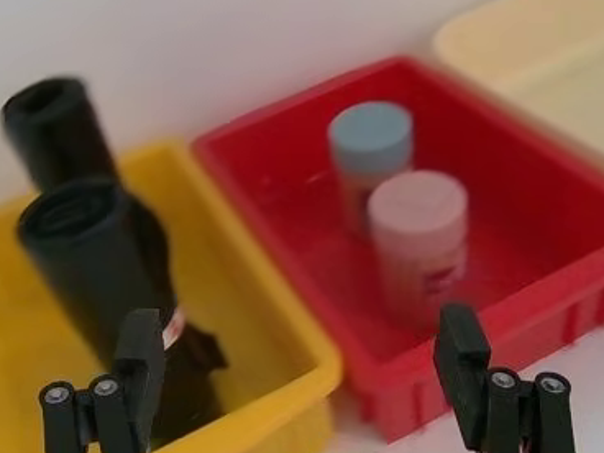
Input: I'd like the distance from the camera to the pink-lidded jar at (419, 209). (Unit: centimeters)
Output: 34 centimeters.
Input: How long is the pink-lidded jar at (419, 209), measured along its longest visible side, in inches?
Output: 4 inches.
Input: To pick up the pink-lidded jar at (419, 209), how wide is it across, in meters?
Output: 0.05 meters.
